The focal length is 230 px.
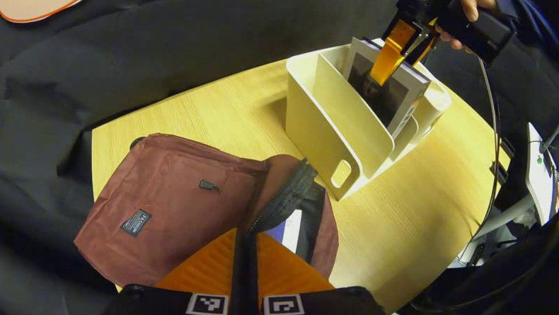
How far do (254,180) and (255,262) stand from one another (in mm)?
254

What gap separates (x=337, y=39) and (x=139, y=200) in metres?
0.786

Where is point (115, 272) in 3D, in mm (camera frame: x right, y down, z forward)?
(-207, 184, 206)

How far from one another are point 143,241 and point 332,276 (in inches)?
12.80

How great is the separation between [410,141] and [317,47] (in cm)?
47.0

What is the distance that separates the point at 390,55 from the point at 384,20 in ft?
2.203

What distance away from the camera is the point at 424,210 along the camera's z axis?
1.414 ft

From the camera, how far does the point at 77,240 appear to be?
0.208 meters

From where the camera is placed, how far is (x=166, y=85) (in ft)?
1.638

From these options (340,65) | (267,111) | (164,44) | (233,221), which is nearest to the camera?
(233,221)

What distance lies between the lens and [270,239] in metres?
0.129

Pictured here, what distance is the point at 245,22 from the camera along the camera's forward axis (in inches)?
16.88

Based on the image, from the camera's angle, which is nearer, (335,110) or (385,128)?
(385,128)

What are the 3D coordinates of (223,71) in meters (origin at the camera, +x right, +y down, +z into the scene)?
(-0.146, -0.267, 0.566)

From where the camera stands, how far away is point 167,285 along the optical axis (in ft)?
0.237

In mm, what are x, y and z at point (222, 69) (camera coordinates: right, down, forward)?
(-147, -271, 551)

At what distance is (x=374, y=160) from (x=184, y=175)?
1.145ft

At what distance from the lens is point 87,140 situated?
0.462 meters

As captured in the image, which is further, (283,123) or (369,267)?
(283,123)

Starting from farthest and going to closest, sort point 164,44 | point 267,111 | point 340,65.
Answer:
point 267,111 → point 340,65 → point 164,44

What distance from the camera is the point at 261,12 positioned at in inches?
16.59

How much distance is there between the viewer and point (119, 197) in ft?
0.934

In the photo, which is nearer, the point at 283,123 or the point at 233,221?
the point at 233,221
